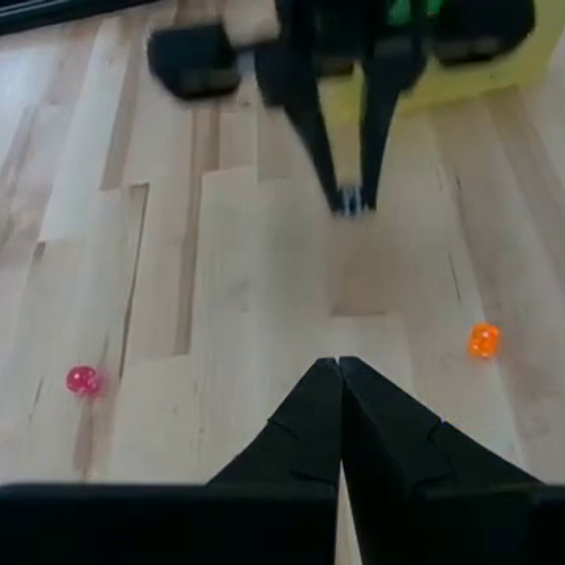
Q: For alignment with the yellow bin at pixel (451, 85), how should the TCP move sideways and vertically in the tool frame?
A: right 10.6 cm; up 6.8 cm
Q: Robot, how far forward along the tool axis is the yellow bin at pixel (451, 85) from your fingertips?
A: 30.9 cm
